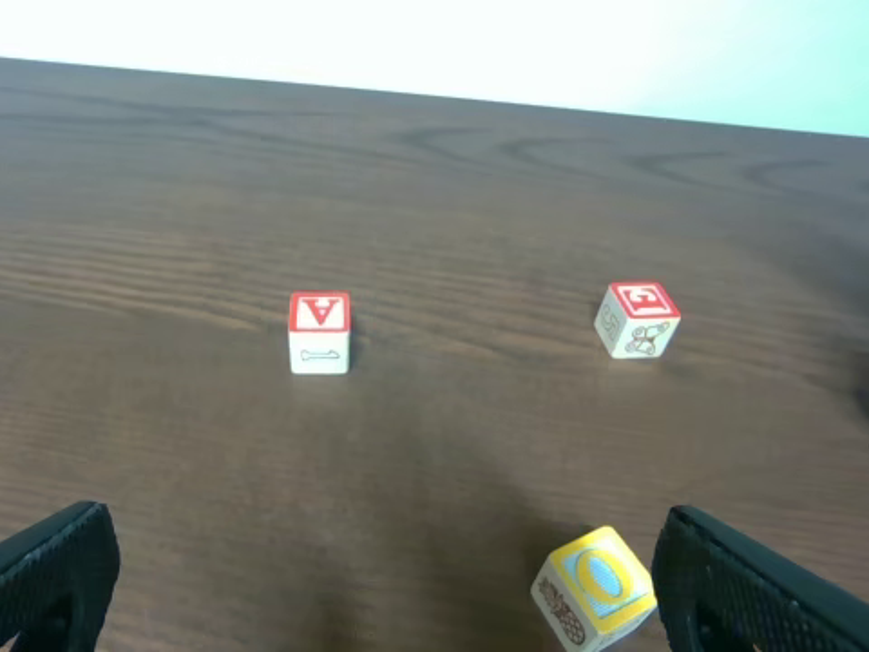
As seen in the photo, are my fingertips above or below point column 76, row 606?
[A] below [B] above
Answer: [B] above
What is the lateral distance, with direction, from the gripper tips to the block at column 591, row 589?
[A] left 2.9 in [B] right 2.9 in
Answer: [B] right 2.9 in
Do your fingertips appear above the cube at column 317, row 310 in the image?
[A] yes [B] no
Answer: [B] no
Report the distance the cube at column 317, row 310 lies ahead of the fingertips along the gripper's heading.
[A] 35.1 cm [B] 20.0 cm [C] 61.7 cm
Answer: [B] 20.0 cm
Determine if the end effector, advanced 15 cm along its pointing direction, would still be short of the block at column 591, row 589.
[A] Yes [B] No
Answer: [B] No
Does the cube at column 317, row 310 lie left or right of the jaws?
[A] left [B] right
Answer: [A] left
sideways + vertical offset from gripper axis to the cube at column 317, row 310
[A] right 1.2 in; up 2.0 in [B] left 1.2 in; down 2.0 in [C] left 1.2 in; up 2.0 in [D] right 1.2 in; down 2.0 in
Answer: [B] left 1.2 in; down 2.0 in
